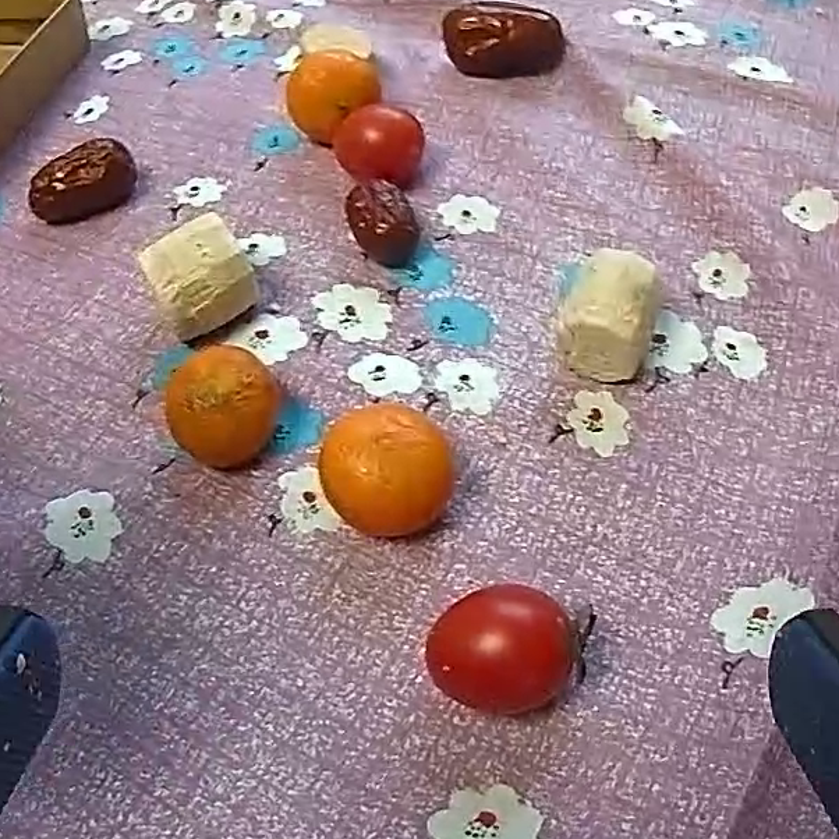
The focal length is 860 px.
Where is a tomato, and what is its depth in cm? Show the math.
Position in the image: (501, 645)
Endpoints: (432, 625), (575, 672)
Size in the image = √((575 − 432)² + (672 − 625)²) = 151 px
Physical size ≈ 3.3 cm
Depth = focal length × physical size ÷ size in the image = 860 × 3.3 ÷ 151 = 18.8 cm
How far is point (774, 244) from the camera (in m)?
0.261
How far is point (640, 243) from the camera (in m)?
0.275
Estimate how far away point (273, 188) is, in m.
0.314
